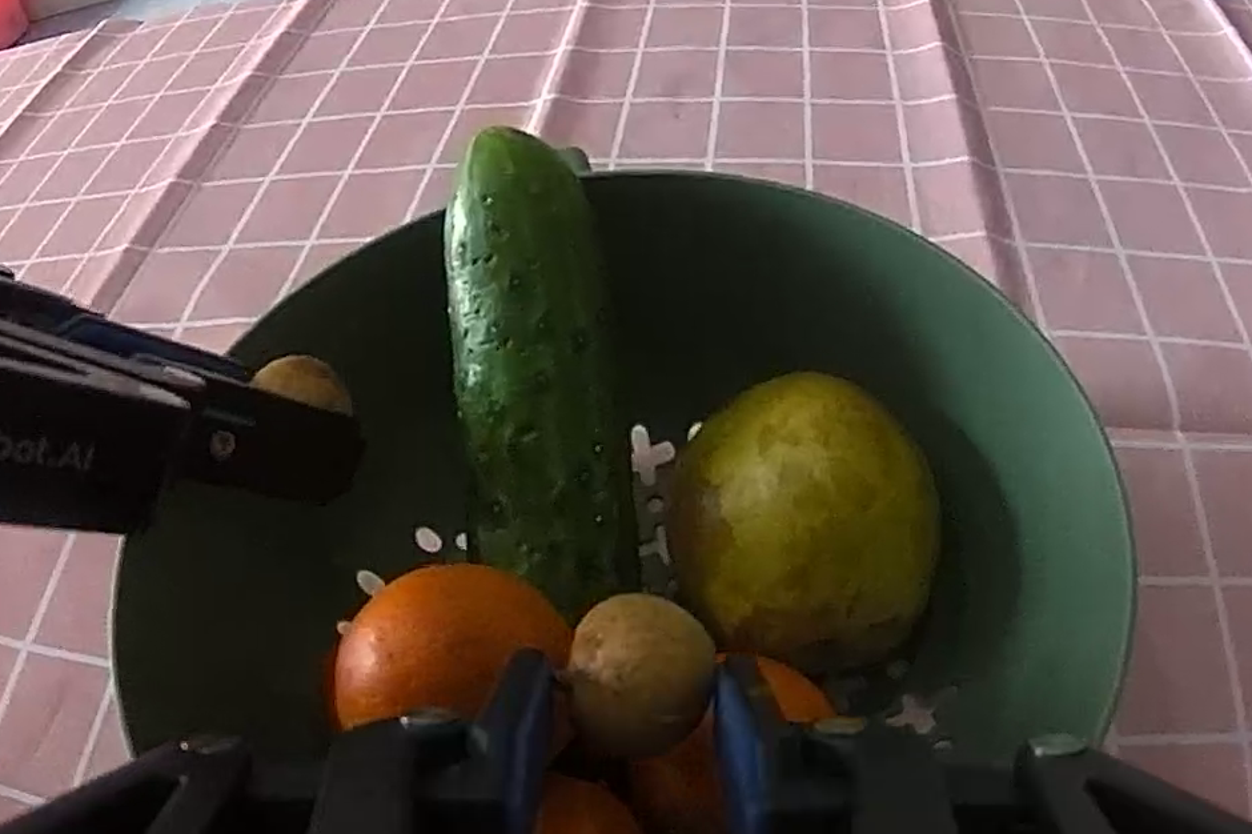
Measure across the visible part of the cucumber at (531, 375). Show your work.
Real span: about 3.5 cm
Edges: (454, 383), (617, 367)
Span in pixels = sqrt((617 - 454)^2 + (383 - 367)^2) = 164 px
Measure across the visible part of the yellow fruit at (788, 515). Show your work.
Real span: about 6.0 cm
Edges: (671, 483), (937, 557)
Span in pixels = sqrt((937 - 671)^2 + (557 - 483)^2) = 276 px
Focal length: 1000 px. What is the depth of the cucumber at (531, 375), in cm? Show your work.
Depth = focal length * real span / span in pixels = 1000 * 3.5 / 164 = 21.3 cm
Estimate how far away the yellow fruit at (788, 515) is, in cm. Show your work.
Depth = focal length * real span / span in pixels = 1000 * 6.0 / 276 = 21.7 cm
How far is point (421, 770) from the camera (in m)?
0.093
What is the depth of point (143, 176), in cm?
42.4
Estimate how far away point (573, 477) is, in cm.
20.7
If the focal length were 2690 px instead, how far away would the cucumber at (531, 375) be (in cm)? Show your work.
Depth = focal length * real span / span in pixels = 2690 * 3.5 / 164 = 57.4 cm
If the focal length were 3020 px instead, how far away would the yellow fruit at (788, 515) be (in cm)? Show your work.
Depth = focal length * real span / span in pixels = 3020 * 6.0 / 276 = 65.7 cm
